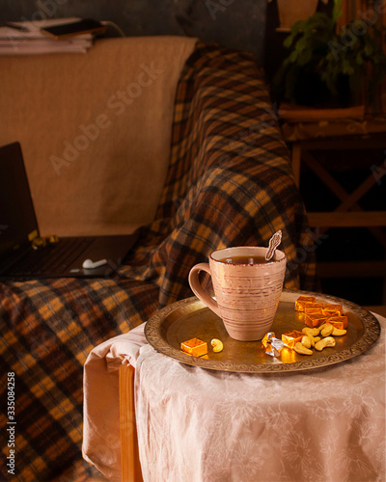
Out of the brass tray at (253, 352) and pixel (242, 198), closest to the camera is the brass tray at (253, 352).
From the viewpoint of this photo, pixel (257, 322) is 45.6 inches away.
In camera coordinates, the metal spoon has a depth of 46.3 inches.
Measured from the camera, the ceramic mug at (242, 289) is 44.9 inches away.
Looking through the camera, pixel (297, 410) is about 40.9 inches away.
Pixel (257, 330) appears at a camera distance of 45.8 inches.
